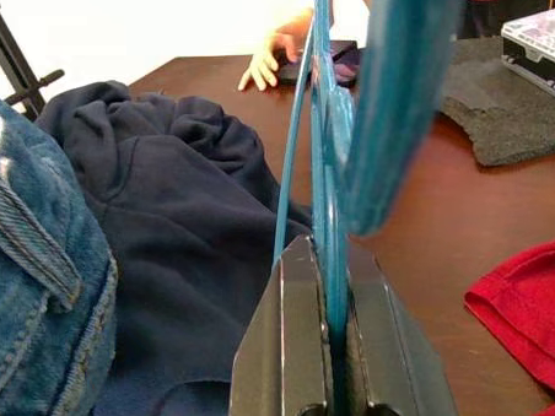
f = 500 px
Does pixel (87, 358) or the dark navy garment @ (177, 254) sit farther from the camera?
the dark navy garment @ (177, 254)

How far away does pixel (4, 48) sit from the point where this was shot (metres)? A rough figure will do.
1.00 metres

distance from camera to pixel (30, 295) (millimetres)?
151 millimetres

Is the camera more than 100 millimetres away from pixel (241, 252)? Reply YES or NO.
YES

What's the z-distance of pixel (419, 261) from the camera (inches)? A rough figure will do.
14 inches

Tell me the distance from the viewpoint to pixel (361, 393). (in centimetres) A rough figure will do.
7 centimetres

